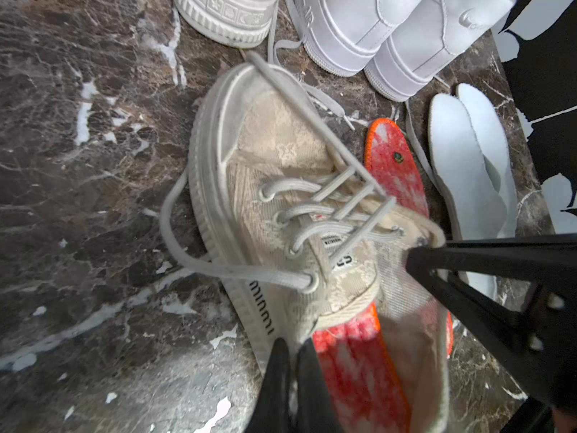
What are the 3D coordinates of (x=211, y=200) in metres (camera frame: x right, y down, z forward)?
(-0.041, -0.008, 0.129)

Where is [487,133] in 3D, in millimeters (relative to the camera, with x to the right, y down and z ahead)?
(279, -110, 341)

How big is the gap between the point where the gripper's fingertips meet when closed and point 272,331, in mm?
14

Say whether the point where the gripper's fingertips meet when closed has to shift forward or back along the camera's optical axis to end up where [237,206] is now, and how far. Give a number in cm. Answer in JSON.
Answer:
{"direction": "forward", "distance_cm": 2.5}

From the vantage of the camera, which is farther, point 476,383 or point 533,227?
point 533,227

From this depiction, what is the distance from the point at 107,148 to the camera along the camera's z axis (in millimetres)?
143

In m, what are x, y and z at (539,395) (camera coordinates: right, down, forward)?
(0.112, 0.075, 0.111)

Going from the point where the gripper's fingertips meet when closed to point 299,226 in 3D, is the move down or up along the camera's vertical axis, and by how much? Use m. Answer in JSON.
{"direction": "up", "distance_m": 0.044}

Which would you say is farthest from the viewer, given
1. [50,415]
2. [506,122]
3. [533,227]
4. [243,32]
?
[506,122]

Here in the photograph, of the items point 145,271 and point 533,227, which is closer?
point 145,271

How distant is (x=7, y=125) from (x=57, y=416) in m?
0.138

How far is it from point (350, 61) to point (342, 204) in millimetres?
164

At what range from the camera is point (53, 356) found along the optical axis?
0.388 ft

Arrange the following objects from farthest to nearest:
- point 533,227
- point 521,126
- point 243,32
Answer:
point 521,126
point 533,227
point 243,32

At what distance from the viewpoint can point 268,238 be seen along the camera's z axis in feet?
0.370

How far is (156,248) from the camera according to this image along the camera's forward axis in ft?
0.482

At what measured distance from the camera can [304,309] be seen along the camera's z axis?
9.2cm

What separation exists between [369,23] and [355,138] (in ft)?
0.295

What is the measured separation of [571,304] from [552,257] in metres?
0.019

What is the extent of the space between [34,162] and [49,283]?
0.060 meters

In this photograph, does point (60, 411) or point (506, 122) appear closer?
point (60, 411)

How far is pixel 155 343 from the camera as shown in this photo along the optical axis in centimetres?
13.9

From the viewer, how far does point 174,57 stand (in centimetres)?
17.3

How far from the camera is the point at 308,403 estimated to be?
0.065 meters

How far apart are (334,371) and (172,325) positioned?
95mm

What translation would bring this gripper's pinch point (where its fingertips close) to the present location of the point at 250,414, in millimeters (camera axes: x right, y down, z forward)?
(-24, 68, 59)

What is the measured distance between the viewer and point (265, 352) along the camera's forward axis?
4.84 inches
